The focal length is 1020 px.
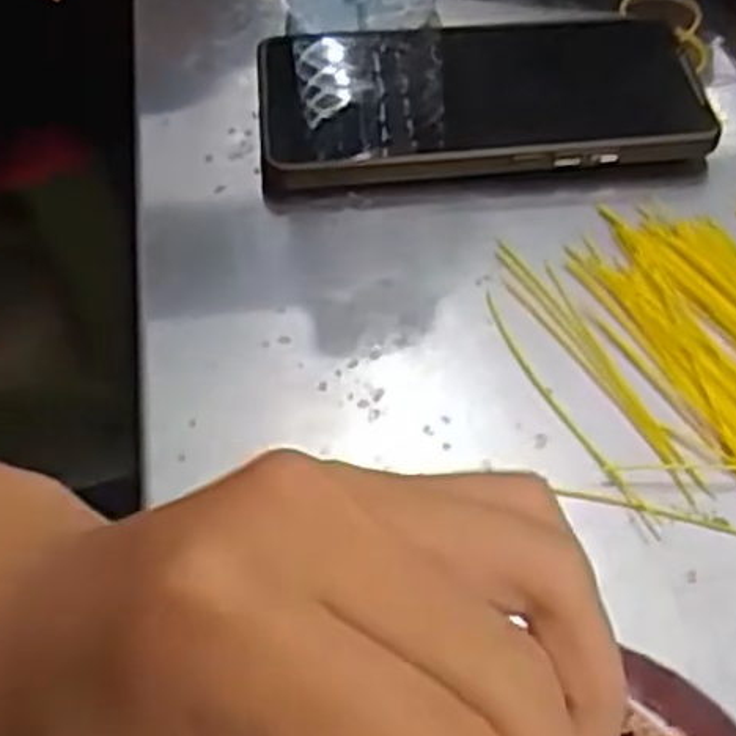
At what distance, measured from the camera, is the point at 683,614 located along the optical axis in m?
0.26

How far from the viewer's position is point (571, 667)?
0.19m

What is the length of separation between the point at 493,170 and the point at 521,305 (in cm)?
5.6

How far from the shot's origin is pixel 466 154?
1.131 feet

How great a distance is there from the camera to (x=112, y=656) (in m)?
0.16

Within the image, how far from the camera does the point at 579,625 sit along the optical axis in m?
0.19

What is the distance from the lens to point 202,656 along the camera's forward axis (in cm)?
15.1

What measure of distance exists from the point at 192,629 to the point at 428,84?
12.79 inches

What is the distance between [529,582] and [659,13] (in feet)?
1.01

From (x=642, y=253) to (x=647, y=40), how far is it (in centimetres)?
20.6

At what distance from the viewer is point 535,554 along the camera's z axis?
190mm

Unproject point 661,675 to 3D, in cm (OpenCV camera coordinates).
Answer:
(7.0, 7.3, 24.2)

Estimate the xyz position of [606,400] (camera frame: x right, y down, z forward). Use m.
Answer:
(0.071, 0.009, 0.296)

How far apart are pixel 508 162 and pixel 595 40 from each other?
0.579 ft

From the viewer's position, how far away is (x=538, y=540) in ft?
0.63

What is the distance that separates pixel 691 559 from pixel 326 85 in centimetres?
27.2

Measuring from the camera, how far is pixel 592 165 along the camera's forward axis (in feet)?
1.14

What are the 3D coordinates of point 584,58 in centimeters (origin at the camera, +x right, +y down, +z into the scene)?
(11.0, -15.7, 50.0)
